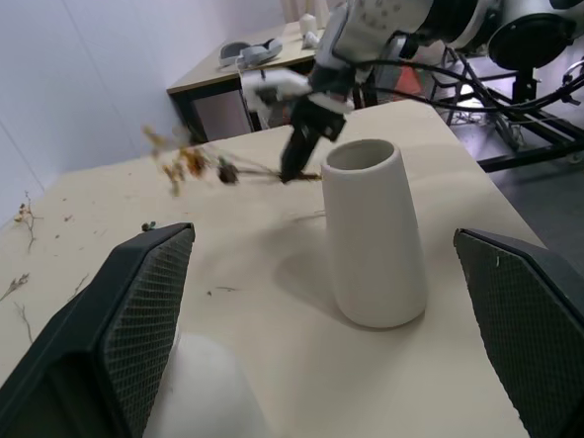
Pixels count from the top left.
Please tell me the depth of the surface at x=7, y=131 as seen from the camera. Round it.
75cm

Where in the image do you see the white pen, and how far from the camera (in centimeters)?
I can't find the white pen in this picture.

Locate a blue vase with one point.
I'd need a view that shows the blue vase, and this one doesn't.

